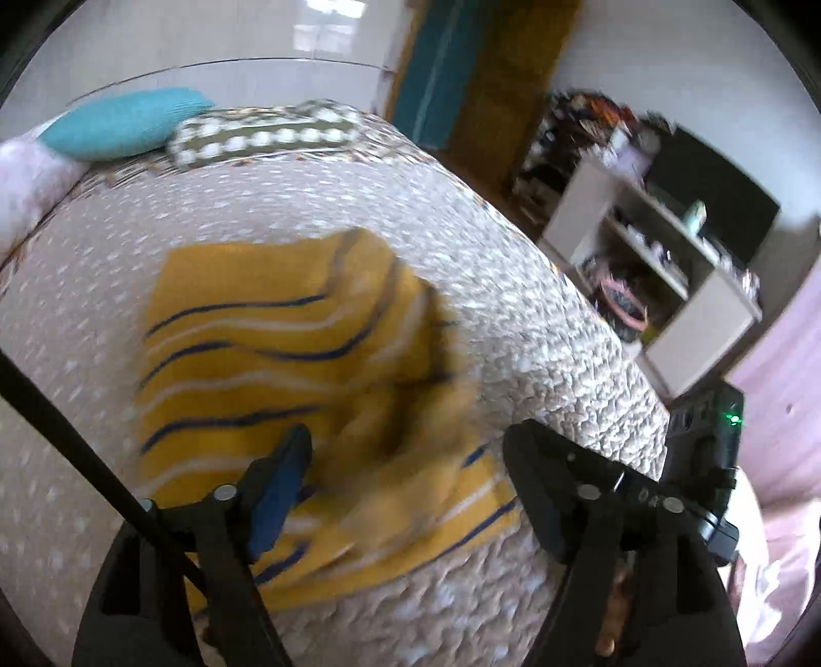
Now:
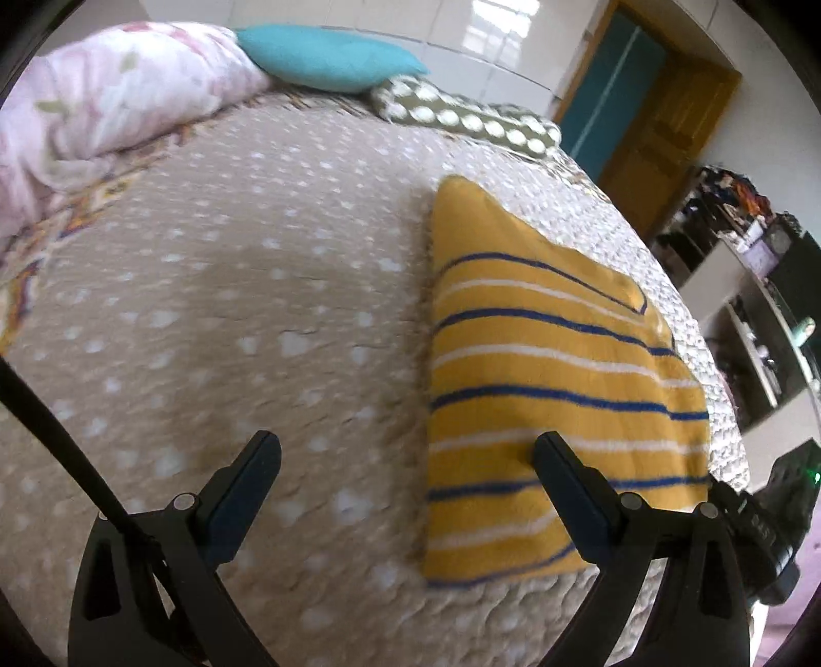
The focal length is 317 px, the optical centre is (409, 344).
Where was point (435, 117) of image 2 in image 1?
[222, 149]
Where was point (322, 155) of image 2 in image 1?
[110, 246]
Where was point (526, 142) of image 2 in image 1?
[321, 136]
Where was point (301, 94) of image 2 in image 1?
[114, 167]
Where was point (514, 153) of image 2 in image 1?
[314, 151]
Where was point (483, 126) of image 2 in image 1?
[272, 138]
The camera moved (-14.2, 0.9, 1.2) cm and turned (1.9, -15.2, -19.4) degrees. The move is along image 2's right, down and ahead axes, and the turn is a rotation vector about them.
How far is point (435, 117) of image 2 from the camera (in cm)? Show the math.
In image 1: (222, 149)
Lens distortion: too large to triangulate
Estimated depth ≈ 50.9 cm
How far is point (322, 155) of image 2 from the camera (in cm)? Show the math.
In image 1: (110, 246)
Lens distortion: too large to triangulate
Estimated depth ≈ 33.9 cm
